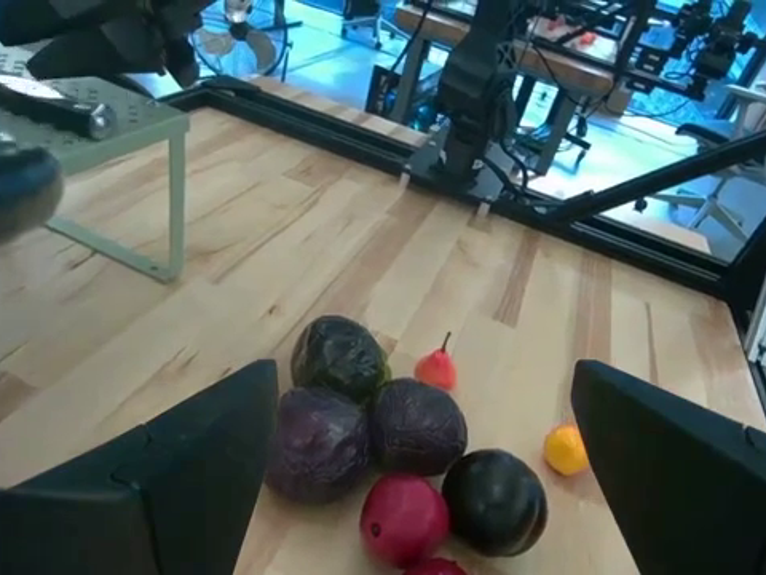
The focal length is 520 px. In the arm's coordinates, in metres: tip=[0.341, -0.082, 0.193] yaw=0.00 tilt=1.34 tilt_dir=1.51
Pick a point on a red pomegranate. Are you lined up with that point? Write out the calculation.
Red pomegranate: pixel (404, 518)
Where the gripper would land if lowered vertically: below the picture
Gap right in the picture: about 0.037 m
Gap up in the picture: about 0.073 m
Picture right, in the arm's axes = (cos(yaw), sin(yaw)) = (cos(0.00), sin(0.00)) = (1.000, 0.000)
Picture up, in the arm's axes = (-sin(yaw), cos(yaw)) = (0.000, 1.000)
Move = gap right * picture right + gap up * picture up = 0.037 * (1.000, 0.000) + 0.073 * (0.000, 1.000) = (0.037, 0.073) m
Goal = tip + move = (0.341, -0.082) + (0.037, 0.073) = (0.378, -0.009) m
Distance to move = sqrt(0.037^2 + 0.073^2) = 0.082 m
Lined up (within 0.02 m)? 0.082 >= 0.02, so no
